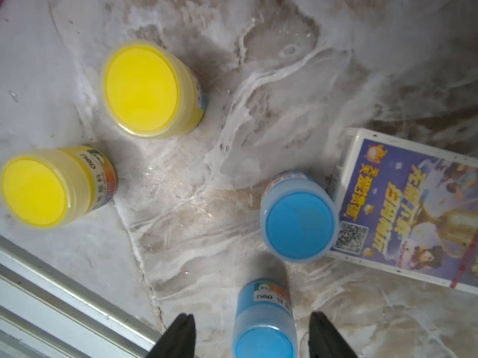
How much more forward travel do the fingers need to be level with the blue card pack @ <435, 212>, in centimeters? about 3 cm
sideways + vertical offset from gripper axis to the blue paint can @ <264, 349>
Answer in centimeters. 1 cm right, 3 cm down
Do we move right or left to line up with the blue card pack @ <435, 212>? right
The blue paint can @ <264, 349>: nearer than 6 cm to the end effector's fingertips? yes
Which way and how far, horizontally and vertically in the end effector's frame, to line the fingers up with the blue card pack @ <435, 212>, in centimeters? 9 cm right, 3 cm up
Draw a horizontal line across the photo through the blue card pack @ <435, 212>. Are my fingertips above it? no
